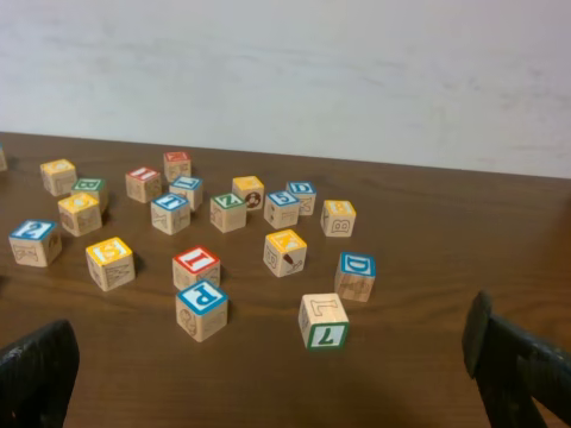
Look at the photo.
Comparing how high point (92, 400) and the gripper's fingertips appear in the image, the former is lower.
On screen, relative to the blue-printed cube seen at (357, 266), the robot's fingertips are lower.
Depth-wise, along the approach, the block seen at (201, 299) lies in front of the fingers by 7 inches.
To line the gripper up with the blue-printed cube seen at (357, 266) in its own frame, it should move 3 inches right and 5 inches down.
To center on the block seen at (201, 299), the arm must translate left.
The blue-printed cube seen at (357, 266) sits 14 inches from the camera.
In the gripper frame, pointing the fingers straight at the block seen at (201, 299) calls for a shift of 2 inches left and 4 inches down.
